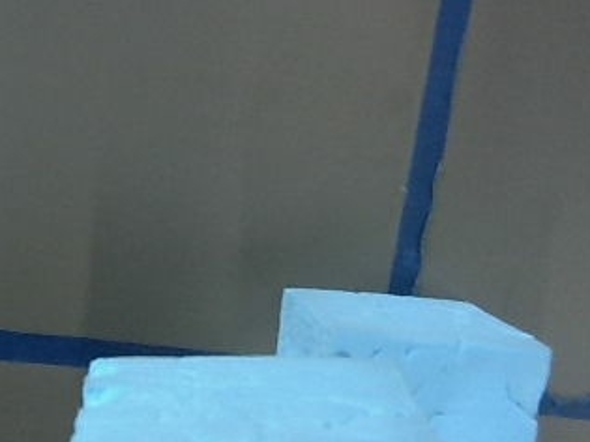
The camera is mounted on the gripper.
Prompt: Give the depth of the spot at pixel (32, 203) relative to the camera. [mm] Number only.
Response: 261

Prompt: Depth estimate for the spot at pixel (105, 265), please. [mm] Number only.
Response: 267

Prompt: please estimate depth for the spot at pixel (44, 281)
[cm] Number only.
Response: 26.5

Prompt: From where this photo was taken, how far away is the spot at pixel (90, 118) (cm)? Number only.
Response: 26.1

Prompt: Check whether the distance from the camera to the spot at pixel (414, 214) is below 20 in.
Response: Yes

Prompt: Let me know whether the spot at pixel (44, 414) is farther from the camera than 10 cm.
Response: Yes

